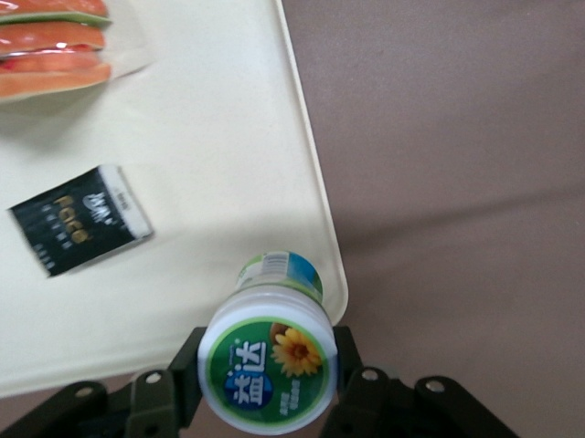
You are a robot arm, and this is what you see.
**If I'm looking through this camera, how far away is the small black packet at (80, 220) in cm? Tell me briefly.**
About 22.7 cm.

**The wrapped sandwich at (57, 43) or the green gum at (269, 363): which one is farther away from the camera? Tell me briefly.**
I'd go with the wrapped sandwich.

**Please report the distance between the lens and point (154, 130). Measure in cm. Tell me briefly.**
24.0 cm.

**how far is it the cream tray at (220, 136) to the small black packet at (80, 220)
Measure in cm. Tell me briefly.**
10.6 cm

